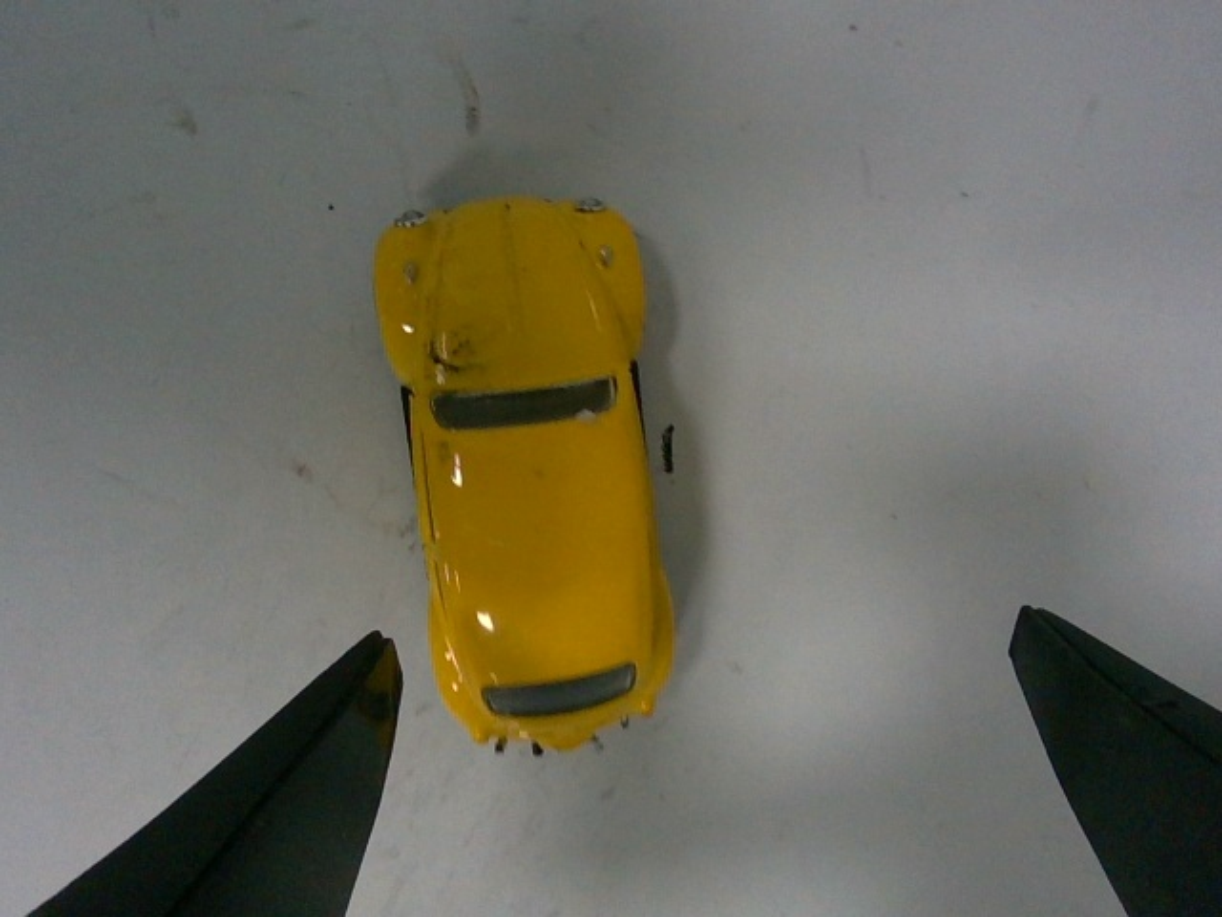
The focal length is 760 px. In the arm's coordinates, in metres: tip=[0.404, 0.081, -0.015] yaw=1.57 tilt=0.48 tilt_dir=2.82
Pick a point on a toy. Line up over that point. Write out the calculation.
Toy: at (526, 469)
Spot straight below the gripper: (633, 593)
Gap right in the picture ≈ -0.017 m
Gap up in the picture ≈ 0.021 m
Picture right, in the arm's axes = (cos(yaw), sin(yaw)) = (cos(1.57), sin(1.57)) = (0.001, 1.000)
Picture up, in the arm's axes = (-sin(yaw), cos(yaw)) = (-1.000, 0.001)
Move = gap right × picture right + gap up × picture up = -0.017 × (0.001, 1.000) + 0.021 × (-1.000, 0.001) = (-0.021, -0.017) m
New position = tip + move = (0.404, 0.081) + (-0.021, -0.017) = (0.383, 0.064) m
Length of the move = √((-0.021)² + (-0.017)²) = 0.027 m
Lined up before the move (within 0.02 m)? 0.027 ≥ 0.02, so no
